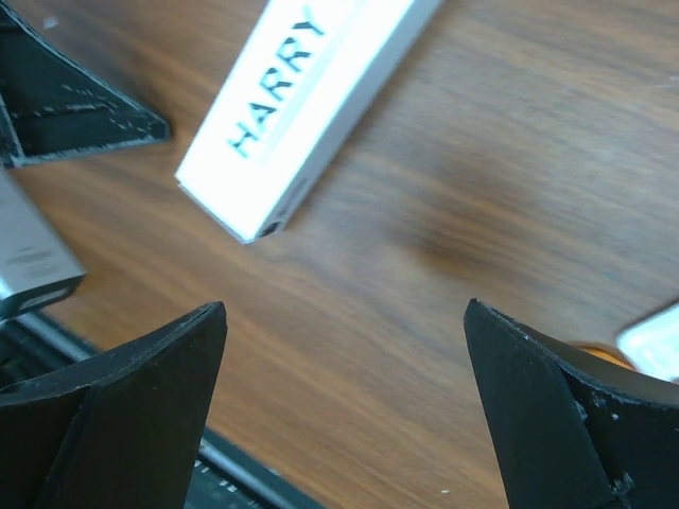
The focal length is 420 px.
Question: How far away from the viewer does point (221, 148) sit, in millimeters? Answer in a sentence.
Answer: Looking through the camera, point (221, 148) is about 217 mm away.

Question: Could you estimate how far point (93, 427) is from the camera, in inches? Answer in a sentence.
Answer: The range from the camera to point (93, 427) is 2.9 in.

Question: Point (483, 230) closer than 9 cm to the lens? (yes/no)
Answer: no

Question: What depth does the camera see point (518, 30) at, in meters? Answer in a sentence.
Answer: Relative to the camera, point (518, 30) sits at a depth of 0.191 m.

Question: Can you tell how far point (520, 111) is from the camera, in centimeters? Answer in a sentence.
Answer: The camera sees point (520, 111) at a depth of 19.9 cm.

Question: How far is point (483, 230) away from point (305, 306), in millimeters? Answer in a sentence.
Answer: The distance of point (483, 230) from point (305, 306) is about 117 mm.

